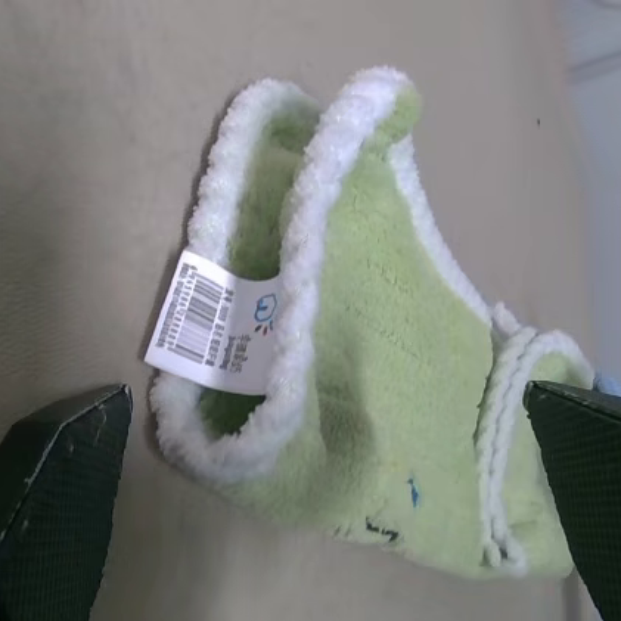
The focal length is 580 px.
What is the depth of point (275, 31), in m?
0.146
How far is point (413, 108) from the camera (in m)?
0.134
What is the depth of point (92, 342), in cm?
9.6
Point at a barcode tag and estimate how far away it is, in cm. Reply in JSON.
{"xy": [213, 320], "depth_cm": 11.3}
